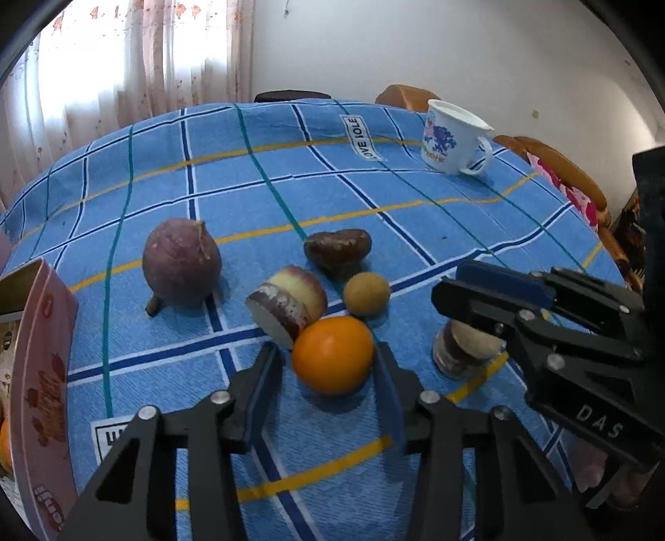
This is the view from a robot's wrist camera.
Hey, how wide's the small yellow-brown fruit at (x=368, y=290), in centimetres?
approx. 2.6 cm
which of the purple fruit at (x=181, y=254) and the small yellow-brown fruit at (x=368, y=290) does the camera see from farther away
the small yellow-brown fruit
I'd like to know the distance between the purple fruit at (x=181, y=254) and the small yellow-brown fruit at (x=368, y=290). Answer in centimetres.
approx. 9.9 cm
